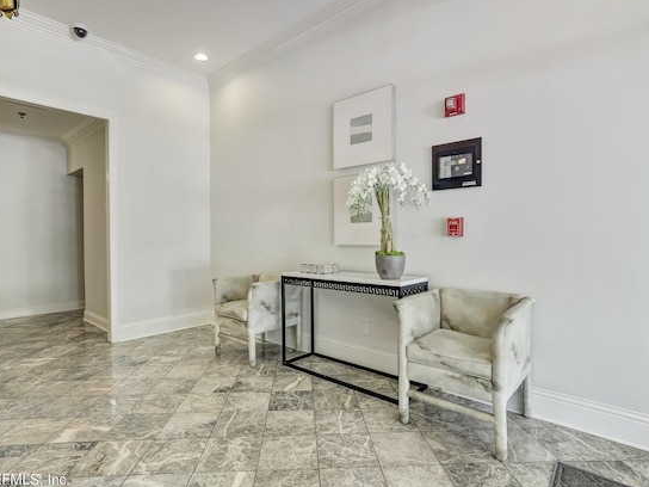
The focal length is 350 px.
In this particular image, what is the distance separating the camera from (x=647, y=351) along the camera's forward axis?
6.30 feet

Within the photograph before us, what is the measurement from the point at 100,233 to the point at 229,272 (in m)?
1.83

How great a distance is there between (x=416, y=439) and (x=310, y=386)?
967 millimetres

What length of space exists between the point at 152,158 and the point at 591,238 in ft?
14.1

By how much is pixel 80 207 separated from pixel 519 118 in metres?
6.56

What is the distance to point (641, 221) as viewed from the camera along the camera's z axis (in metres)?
1.93

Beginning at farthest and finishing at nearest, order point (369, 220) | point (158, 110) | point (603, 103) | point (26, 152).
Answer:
1. point (26, 152)
2. point (158, 110)
3. point (369, 220)
4. point (603, 103)

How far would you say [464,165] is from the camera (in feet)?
8.23

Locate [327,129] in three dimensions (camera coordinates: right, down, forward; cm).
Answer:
(2, -109, 334)

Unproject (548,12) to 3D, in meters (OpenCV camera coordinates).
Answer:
(1.37, -1.41, 2.19)

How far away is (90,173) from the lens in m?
4.84

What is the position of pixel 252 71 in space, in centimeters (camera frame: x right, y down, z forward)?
(-85, -202, 408)

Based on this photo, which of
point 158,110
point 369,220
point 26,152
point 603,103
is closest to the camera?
point 603,103

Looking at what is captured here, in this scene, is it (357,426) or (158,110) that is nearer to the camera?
(357,426)

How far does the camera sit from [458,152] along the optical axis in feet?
8.30

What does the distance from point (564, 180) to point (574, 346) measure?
3.27 feet

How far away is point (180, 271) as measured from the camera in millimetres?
4420

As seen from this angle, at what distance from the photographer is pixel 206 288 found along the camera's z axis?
4673 millimetres

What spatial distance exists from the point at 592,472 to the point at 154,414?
97.3 inches

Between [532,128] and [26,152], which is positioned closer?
[532,128]

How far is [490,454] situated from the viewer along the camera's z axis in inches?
73.0

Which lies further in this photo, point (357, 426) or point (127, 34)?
point (127, 34)

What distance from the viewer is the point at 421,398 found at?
2.08 meters
